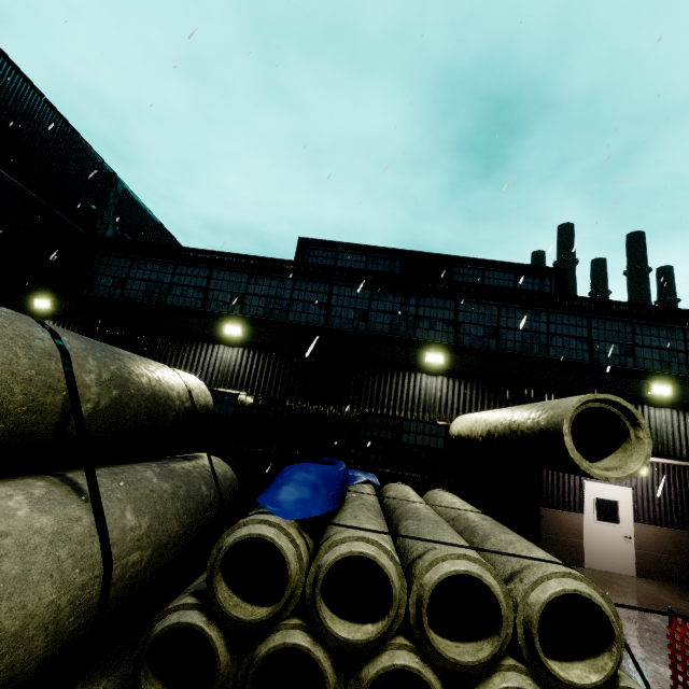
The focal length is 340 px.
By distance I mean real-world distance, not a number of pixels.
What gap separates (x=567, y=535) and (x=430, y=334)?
7.48m

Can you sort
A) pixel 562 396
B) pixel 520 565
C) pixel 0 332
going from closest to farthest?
1. pixel 0 332
2. pixel 520 565
3. pixel 562 396

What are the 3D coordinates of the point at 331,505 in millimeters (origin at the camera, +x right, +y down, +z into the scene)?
(-182, 2183, 4672)

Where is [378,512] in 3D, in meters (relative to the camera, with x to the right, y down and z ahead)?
(0.53, 2.65, 5.42)

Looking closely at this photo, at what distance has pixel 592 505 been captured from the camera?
10.7 m

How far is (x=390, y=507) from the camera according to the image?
22.1 feet

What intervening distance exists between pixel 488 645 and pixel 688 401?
1013 cm

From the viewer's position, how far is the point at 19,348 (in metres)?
3.51

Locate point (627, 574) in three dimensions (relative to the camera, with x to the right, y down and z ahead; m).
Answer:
(8.41, 6.84, 10.25)

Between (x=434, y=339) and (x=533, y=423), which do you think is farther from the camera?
(x=434, y=339)

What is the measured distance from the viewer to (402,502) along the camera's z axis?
6.56m

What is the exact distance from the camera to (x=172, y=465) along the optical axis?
5934 millimetres

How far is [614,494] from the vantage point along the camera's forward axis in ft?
35.4

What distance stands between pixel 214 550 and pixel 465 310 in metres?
9.02

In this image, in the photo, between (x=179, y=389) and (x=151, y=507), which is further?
(x=179, y=389)

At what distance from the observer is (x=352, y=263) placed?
1424 centimetres

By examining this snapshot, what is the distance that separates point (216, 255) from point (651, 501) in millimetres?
15565

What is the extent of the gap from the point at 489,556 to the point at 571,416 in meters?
2.13

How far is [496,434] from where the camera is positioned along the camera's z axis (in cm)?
631

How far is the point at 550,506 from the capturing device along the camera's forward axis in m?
10.7

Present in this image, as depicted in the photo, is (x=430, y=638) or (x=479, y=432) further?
(x=479, y=432)

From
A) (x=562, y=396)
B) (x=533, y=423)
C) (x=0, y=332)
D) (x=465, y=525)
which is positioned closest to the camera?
(x=0, y=332)

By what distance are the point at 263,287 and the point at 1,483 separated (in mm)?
8171
